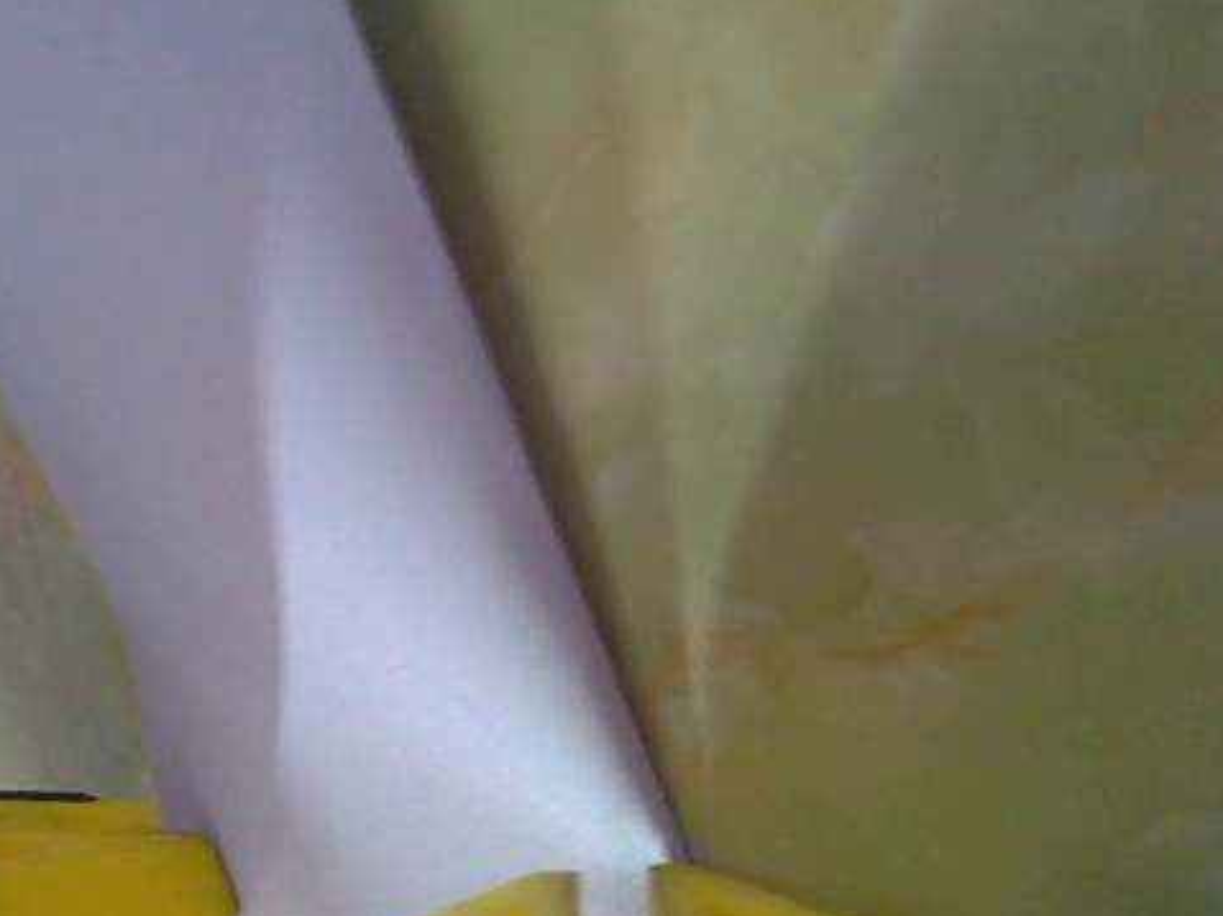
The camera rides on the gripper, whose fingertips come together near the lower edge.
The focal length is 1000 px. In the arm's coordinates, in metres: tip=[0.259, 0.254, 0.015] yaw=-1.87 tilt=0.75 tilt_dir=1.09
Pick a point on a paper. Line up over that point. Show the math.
Paper: pixel (149, 188)
Spot straight below the gripper: (643, 893)
Error right in the picture ~ -0.070 m
Error up in the picture ~ 0.066 m
Picture right, in the arm's axes = (cos(yaw), sin(yaw)) = (cos(-1.87), sin(-1.87)) = (-0.295, -0.956)
Picture up, in the arm's axes = (-sin(yaw), cos(yaw)) = (0.956, -0.295)
Move = error right * picture right + error up * picture up = -0.070 * (-0.295, -0.956) + 0.066 * (0.956, -0.295) = (0.084, 0.047) m
New position = tip + move = (0.259, 0.254) + (0.084, 0.047) = (0.343, 0.301) m
Distance to move = sqrt(0.084**2 + 0.047**2) = 0.096 m
Lined up to begin with (within 0.02 m)? 0.096 >= 0.02, so no
